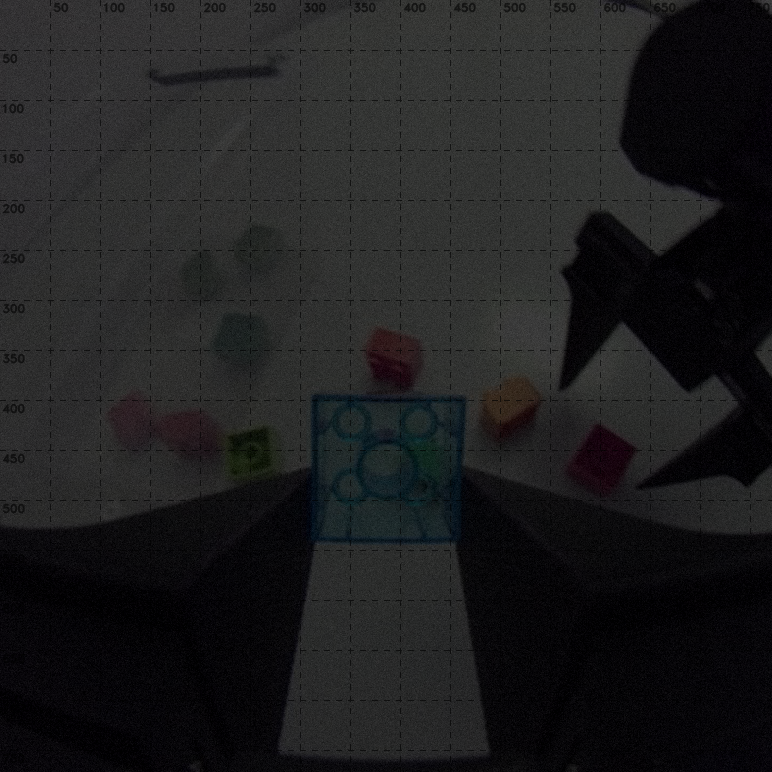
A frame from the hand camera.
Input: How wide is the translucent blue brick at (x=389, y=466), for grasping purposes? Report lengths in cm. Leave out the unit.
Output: 3.1
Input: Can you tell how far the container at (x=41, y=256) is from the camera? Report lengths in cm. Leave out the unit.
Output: 27.9
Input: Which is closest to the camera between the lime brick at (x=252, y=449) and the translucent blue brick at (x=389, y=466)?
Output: translucent blue brick
